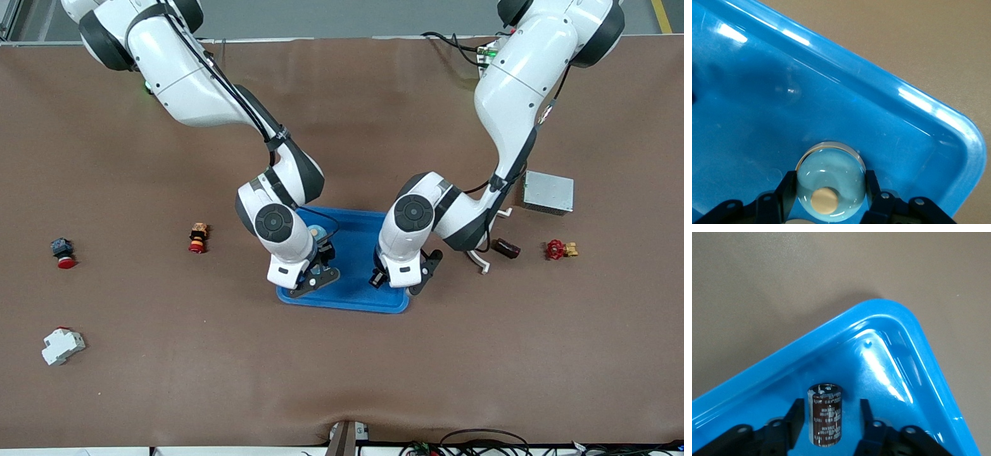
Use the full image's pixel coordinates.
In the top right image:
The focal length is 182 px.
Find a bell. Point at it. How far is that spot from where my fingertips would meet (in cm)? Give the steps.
Where the fingertips would meet: at (830, 178), depth ≈ 16.4 cm
Bell: at (830, 184), depth ≈ 12.8 cm
Forward = object depth - fingertip depth = 12.8 - 16.4 = -3.6 cm
Right of the fingertips ≈ 0.2 cm
Down from the fingertips ≈ -0.8 cm
Straight-line distance = sqrt(forward^2 + right^2 + down^2) = sqrt((-3.6)^2 + 0.2^2 + (-0.8)^2) = 3.7 cm
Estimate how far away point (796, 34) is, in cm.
12.7
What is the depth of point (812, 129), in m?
0.16
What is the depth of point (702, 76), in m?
0.17
